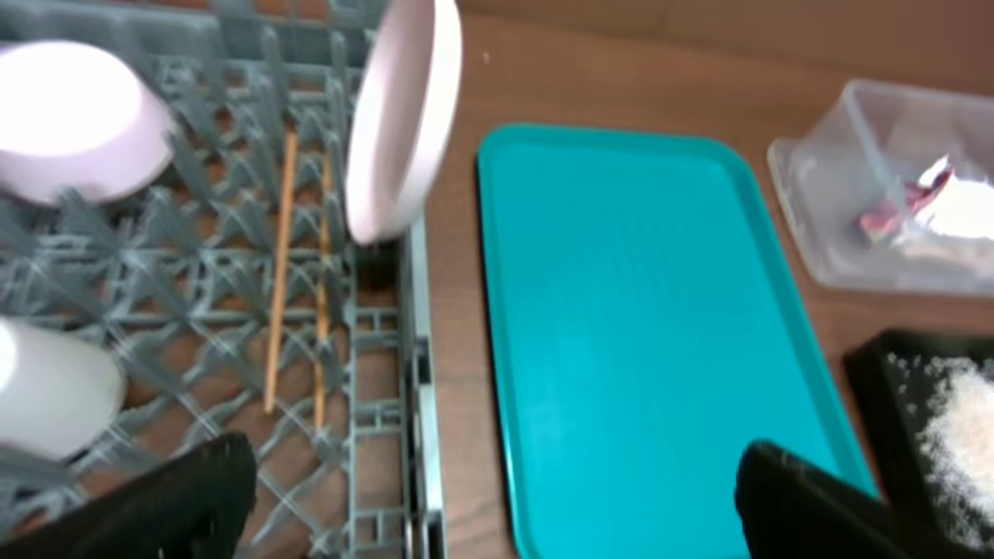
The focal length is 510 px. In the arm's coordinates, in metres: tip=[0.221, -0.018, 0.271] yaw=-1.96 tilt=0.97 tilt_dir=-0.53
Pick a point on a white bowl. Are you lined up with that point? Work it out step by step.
White bowl: pixel (84, 118)
Where the gripper would land if lowered straight down: (418, 518)
Offset right in the picture ~ -0.236 m
Offset up in the picture ~ 0.228 m
Picture right, in the arm's axes = (cos(yaw), sin(yaw)) = (cos(-1.96), sin(-1.96)) = (-0.379, -0.925)
Picture up, in the arm's axes = (-sin(yaw), cos(yaw)) = (0.925, -0.379)
Move = offset right * picture right + offset up * picture up = -0.236 * (-0.379, -0.925) + 0.228 * (0.925, -0.379) = (0.300, 0.132) m
Goal = tip + move = (0.221, -0.018) + (0.300, 0.132) = (0.521, 0.114) m
Length of the move = sqrt(0.300**2 + 0.132**2) = 0.328 m
Lined up (within 0.02 m)? 0.328 >= 0.02, so no
